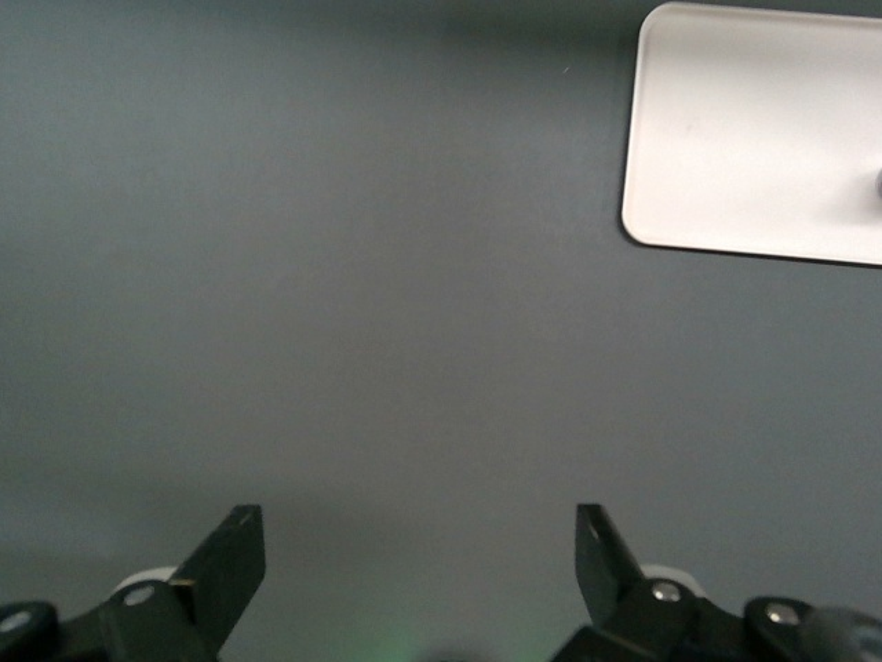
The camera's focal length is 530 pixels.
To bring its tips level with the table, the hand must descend 45.8 centimeters.
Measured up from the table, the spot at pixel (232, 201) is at 0.0 centimeters.
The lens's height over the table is 60.9 centimeters.
